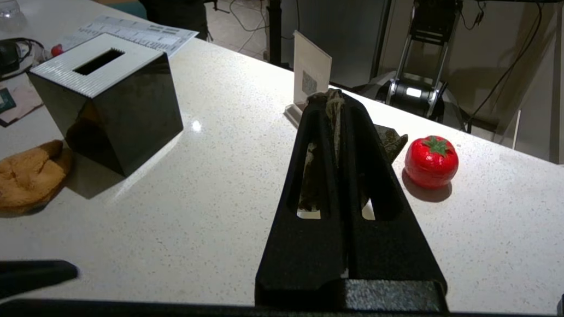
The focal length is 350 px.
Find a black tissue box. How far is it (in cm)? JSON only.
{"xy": [106, 104], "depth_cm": 46.9}
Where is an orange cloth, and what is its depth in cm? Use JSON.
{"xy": [8, 180], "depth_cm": 48.8}
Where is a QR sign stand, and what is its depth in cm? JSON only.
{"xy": [310, 76], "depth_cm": 59.5}
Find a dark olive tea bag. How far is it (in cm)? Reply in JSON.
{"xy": [332, 115], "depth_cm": 12.3}
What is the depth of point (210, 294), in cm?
41.6
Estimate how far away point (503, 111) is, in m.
1.681
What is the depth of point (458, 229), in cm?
49.0
